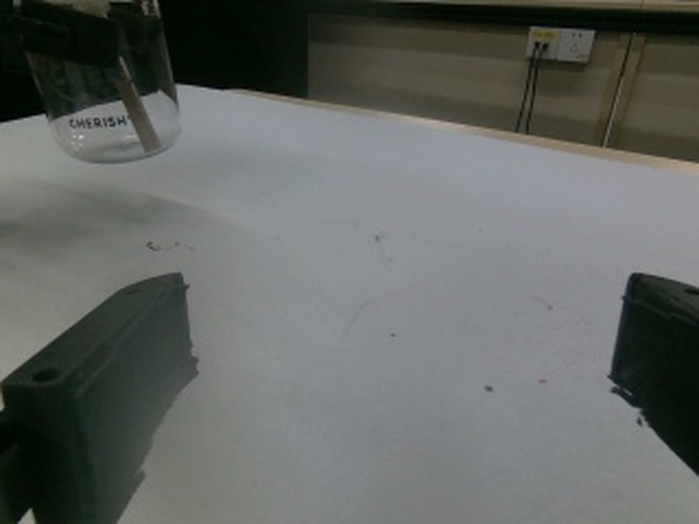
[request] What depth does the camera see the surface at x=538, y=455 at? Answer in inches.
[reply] 6.1in.
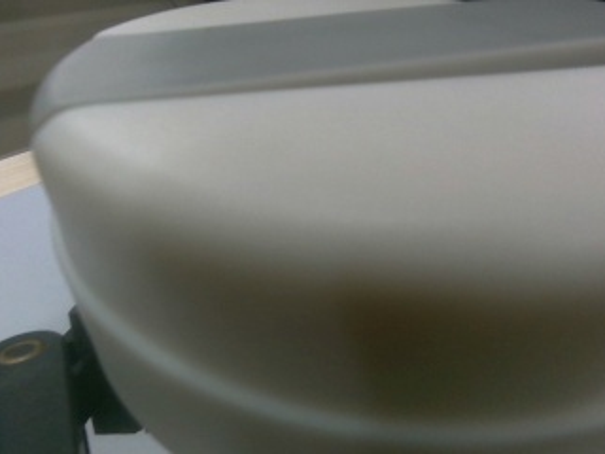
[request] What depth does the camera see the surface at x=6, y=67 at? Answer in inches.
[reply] 43.9in.
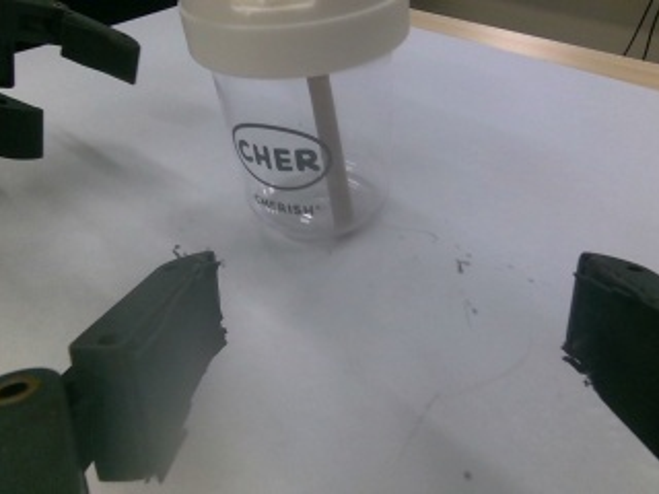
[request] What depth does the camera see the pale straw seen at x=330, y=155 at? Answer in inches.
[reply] 6.9in.
